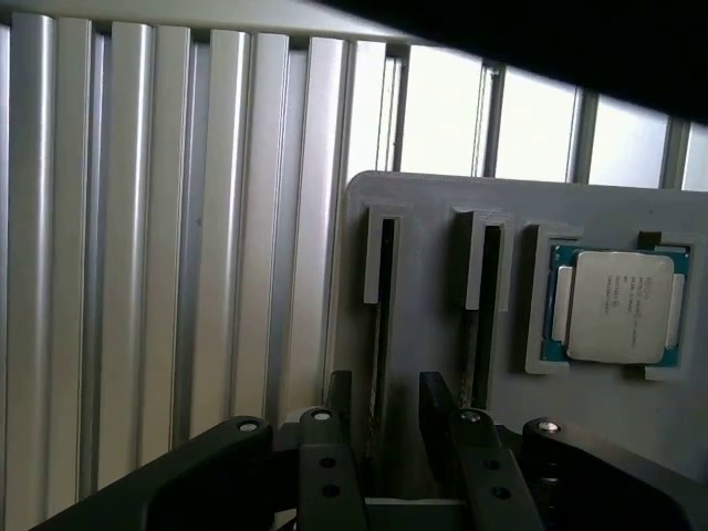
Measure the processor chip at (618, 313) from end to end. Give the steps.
Physical size ≈ 4.2 cm
Endpoints: (612, 362), (626, 252)
Size in the image = √((626 − 612)² + (362 − 252)²) = 111 px
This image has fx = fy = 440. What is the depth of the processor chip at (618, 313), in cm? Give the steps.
Depth = focal length × physical size / size in the image = 440 × 4.2 / 111 = 16.6 cm
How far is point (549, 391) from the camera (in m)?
0.180
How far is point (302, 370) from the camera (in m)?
0.187
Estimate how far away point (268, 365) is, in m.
0.188
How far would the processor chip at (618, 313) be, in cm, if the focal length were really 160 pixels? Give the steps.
Depth = focal length × physical size / size in the image = 160 × 4.2 / 111 = 6.1 cm
